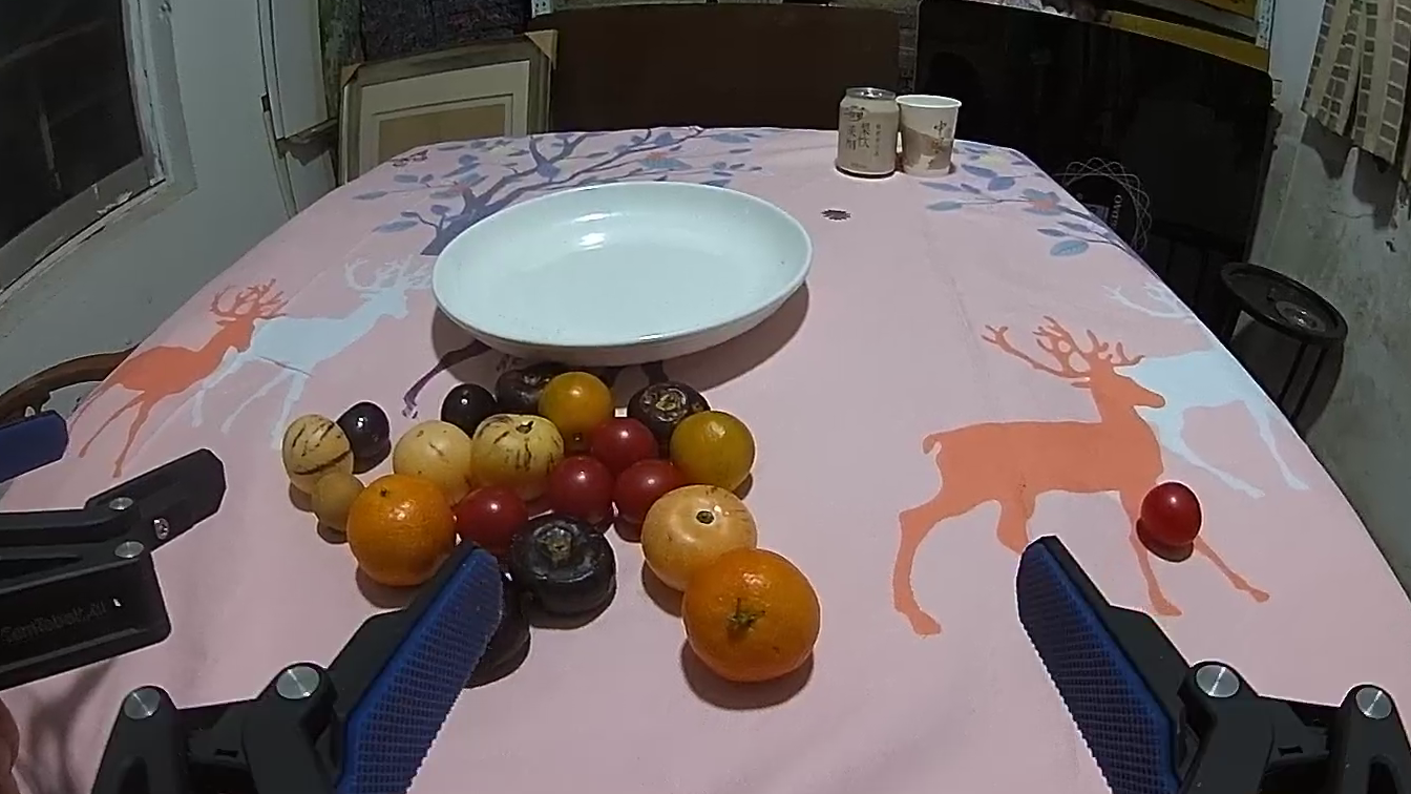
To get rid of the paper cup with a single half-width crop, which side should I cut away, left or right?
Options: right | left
right
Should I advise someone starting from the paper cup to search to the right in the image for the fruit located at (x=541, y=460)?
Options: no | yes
no
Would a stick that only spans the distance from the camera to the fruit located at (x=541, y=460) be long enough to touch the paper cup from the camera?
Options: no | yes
no
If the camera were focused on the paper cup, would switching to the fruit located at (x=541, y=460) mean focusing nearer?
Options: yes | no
yes
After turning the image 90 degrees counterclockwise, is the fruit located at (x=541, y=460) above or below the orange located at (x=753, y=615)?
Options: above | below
below
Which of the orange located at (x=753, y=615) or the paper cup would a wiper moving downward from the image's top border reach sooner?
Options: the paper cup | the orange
the paper cup
